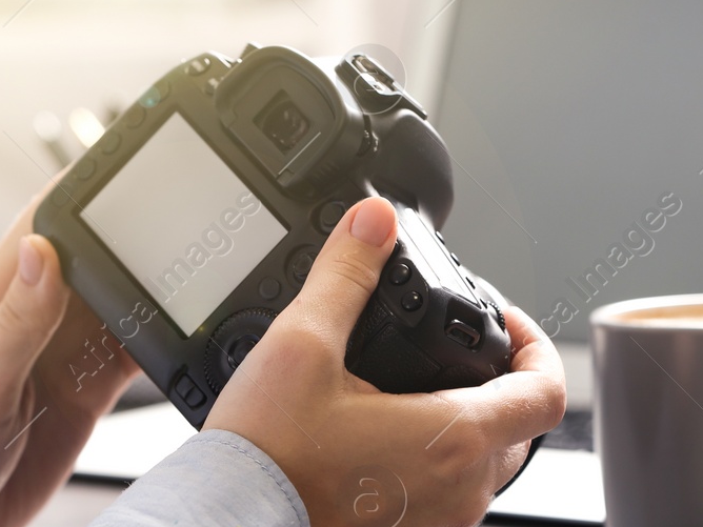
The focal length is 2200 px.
What distance is the black dslr camera from the camera at (centimeters)?
Answer: Around 72.2 cm.
Would you say the black dslr camera is wider than 9.8 cm?
Answer: yes
Width of the camera lcd screen at (183, 224) please. I need it in centimeters.
Answer: Maybe 5.6 cm.
